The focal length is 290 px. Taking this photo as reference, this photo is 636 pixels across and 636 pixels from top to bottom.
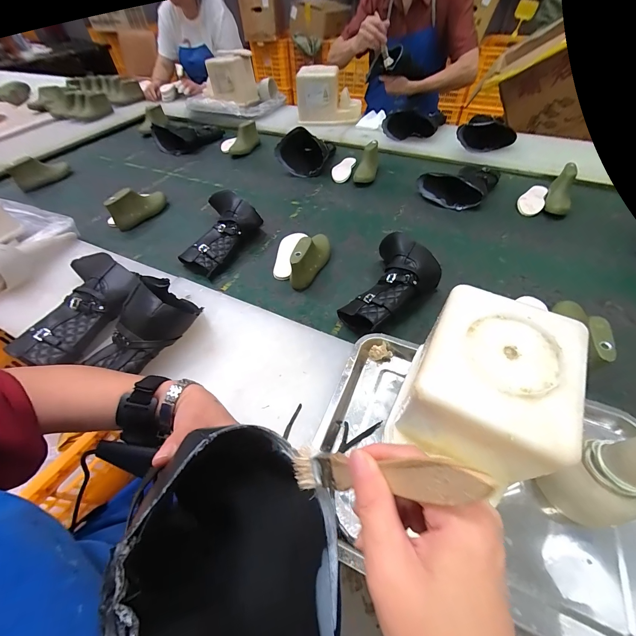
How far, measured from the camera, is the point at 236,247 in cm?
70.6

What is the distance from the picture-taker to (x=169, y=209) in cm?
86.6

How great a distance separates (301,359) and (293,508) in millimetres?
269

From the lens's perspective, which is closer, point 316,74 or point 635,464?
point 635,464

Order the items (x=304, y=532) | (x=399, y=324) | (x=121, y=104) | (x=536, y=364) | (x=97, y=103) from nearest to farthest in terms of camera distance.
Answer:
(x=304, y=532)
(x=536, y=364)
(x=399, y=324)
(x=97, y=103)
(x=121, y=104)

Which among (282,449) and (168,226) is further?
(168,226)

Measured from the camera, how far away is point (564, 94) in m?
1.096

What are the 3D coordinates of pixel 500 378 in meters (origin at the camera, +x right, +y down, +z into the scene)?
(0.160, 0.053, 0.253)

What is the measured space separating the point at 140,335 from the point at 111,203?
1.722ft

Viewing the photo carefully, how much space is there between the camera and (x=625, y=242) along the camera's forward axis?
703 millimetres

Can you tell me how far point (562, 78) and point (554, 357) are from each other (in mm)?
1393

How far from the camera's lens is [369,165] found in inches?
37.69

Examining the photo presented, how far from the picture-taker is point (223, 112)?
1203mm

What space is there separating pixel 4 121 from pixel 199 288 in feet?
5.032

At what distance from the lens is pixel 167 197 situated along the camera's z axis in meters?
0.877

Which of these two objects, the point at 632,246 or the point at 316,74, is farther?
the point at 316,74

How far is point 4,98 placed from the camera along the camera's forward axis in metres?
1.445

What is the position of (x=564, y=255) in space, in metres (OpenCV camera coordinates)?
(0.584, -0.147, 0.684)

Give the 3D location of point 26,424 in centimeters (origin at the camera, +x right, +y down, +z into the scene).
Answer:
(-26.8, 9.7, 26.5)

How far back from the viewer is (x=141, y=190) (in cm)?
92.4

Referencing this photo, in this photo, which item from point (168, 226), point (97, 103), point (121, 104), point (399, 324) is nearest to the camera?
point (399, 324)

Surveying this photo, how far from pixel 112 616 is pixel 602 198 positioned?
1.253 meters

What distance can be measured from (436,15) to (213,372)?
1.482 metres
